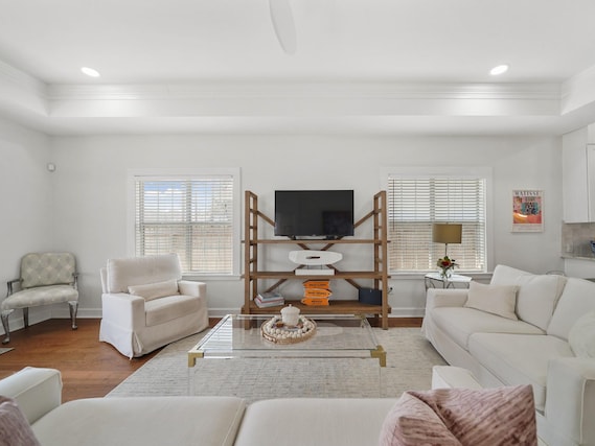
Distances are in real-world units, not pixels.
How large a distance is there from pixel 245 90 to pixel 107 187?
7.66 feet

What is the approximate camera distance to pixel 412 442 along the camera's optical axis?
1.84 ft

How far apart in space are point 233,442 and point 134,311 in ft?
6.81

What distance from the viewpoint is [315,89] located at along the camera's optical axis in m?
3.04

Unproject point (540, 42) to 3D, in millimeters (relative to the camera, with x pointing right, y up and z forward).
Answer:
(2049, 1524, 2279)

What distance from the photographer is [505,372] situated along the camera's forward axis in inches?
63.2

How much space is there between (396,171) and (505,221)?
63.4 inches

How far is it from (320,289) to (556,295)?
7.11 ft

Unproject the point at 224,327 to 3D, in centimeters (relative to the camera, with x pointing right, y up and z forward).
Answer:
(-59, -86, 236)

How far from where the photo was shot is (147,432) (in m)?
1.04

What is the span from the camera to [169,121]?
3.30 m

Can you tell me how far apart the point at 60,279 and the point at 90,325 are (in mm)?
692

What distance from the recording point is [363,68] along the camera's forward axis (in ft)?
9.00

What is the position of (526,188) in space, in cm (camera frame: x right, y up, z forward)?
(307, 46, 363)

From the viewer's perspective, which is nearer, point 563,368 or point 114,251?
point 563,368

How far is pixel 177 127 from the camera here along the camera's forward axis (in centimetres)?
353

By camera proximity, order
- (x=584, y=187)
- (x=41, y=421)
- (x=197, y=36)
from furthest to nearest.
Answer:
1. (x=584, y=187)
2. (x=197, y=36)
3. (x=41, y=421)

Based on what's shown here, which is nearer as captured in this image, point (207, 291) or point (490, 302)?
point (490, 302)

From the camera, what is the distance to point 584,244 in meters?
3.57

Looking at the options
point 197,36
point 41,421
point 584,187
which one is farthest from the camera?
point 584,187

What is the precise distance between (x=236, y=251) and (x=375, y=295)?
1.88 metres

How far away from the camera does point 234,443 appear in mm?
1023

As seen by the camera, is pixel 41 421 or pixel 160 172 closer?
pixel 41 421
